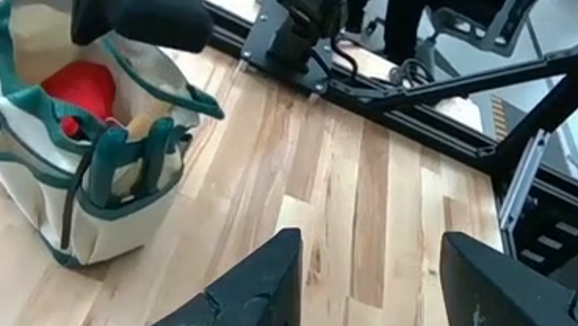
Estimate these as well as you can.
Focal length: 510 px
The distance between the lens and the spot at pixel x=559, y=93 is 66.1 cm.
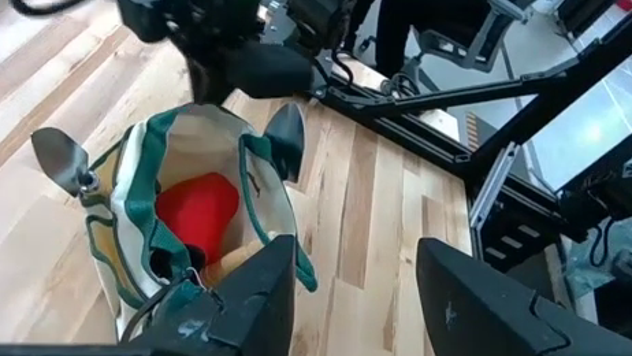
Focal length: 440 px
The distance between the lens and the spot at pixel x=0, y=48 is 49.9 cm.
